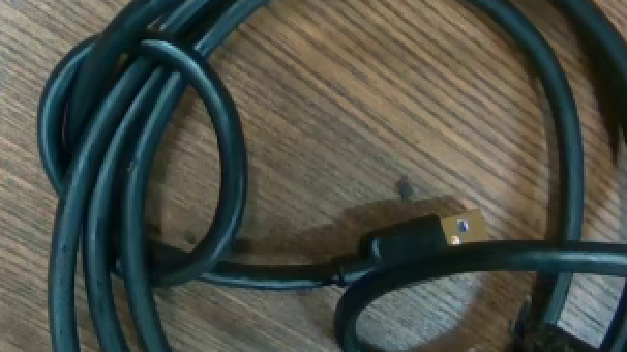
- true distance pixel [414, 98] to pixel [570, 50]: 44 mm
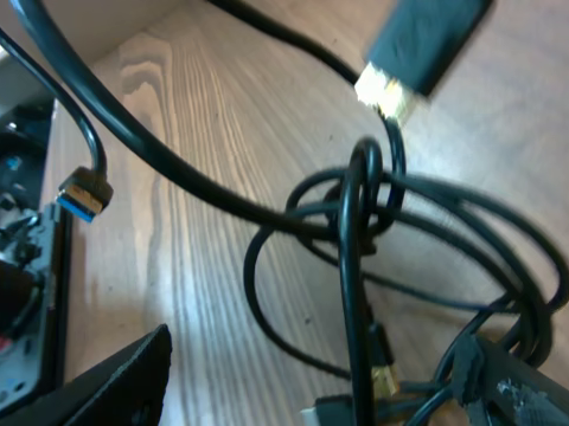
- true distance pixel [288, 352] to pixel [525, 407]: 211 mm
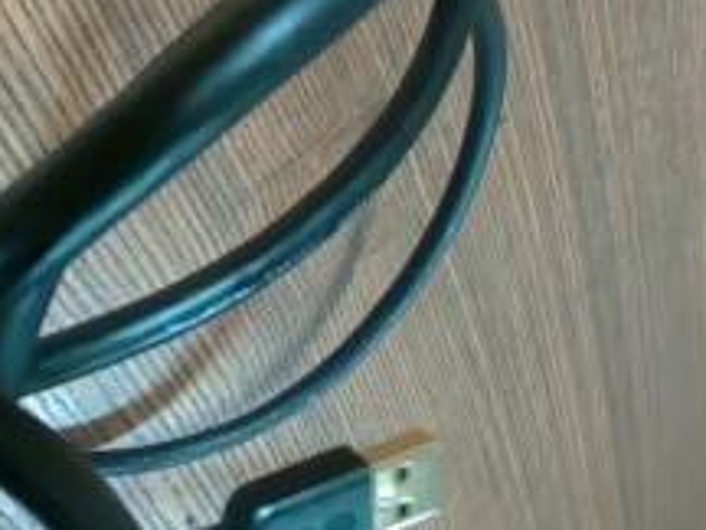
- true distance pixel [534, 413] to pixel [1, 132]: 219 mm
